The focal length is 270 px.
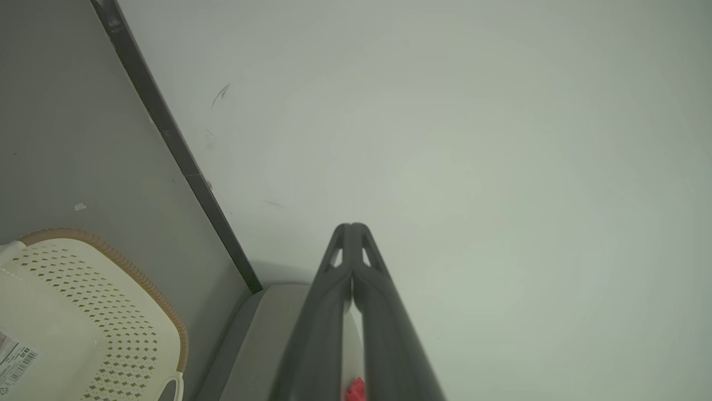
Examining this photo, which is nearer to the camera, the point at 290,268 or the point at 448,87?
the point at 448,87

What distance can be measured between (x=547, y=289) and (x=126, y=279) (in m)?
0.90

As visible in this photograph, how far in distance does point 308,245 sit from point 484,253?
0.44 metres

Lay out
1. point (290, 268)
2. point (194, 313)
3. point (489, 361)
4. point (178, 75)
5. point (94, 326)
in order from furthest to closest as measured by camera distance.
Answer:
point (489, 361), point (290, 268), point (194, 313), point (178, 75), point (94, 326)

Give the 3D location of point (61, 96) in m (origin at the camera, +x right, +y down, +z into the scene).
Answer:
(-0.443, -0.149, 0.388)

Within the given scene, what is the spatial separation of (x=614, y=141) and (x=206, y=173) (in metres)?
0.84

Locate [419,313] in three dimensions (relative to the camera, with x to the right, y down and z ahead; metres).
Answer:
(0.197, 0.361, 0.820)

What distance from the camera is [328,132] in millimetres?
541

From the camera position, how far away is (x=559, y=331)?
80.7 cm

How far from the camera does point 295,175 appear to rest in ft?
1.98

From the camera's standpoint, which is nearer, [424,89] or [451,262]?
[424,89]

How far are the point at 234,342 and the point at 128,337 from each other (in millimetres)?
264

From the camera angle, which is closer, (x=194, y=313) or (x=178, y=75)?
(x=178, y=75)

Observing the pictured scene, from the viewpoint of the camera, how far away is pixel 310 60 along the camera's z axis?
46.9cm

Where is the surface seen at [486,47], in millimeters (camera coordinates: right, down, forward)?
(213, -236, 427)

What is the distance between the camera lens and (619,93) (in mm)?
436

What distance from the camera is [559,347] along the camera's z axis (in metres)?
0.85

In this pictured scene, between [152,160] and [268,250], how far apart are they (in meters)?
0.35

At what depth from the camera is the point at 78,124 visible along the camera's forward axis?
410 mm

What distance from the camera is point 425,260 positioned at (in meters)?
0.70

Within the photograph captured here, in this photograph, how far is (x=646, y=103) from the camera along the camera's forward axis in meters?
0.44

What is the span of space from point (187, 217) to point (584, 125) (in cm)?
83.2

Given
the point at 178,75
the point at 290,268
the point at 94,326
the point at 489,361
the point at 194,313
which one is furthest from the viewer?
the point at 489,361
